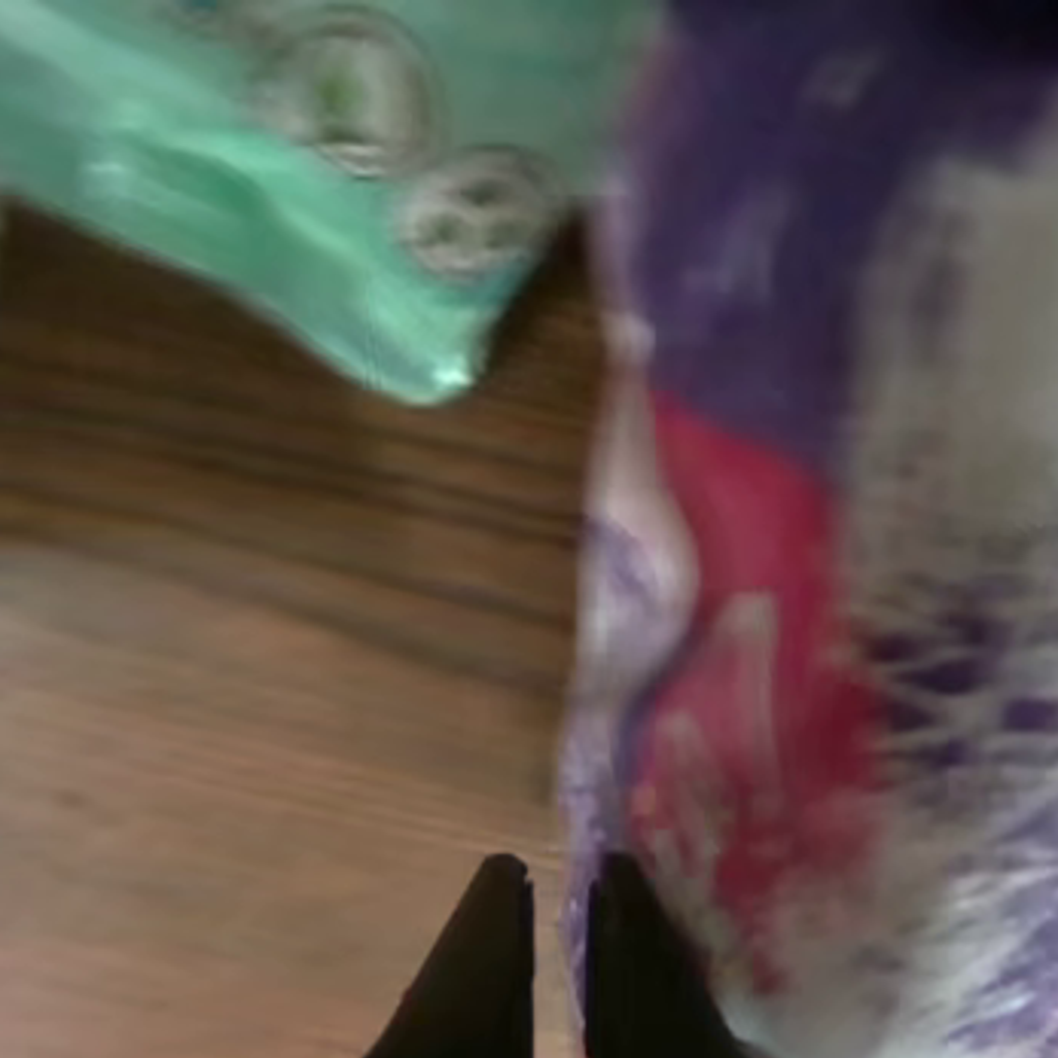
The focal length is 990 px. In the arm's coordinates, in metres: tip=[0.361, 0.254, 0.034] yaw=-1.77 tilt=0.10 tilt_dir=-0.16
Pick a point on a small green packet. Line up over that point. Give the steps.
Small green packet: at (92, 96)
Spot straight below the gripper: (551, 701)
Offset right in the picture ≈ -0.036 m
Offset up in the picture ≈ 0.072 m
Picture right, in the arm's axes = (cos(yaw), sin(yaw)) = (cos(-1.77), sin(-1.77)) = (-0.198, -0.980)
Picture up, in the arm's axes = (-sin(yaw), cos(yaw)) = (0.980, -0.198)
Move = offset right × picture right + offset up × picture up = -0.036 × (-0.198, -0.980) + 0.072 × (0.980, -0.198) = (0.078, 0.021) m
Goal = tip + move = (0.361, 0.254) + (0.078, 0.021) = (0.439, 0.275) m
Length of the move = √(0.078² + 0.021²) = 0.081 m
Lined up before the move (within 0.02 m)? 0.081 ≥ 0.02, so no
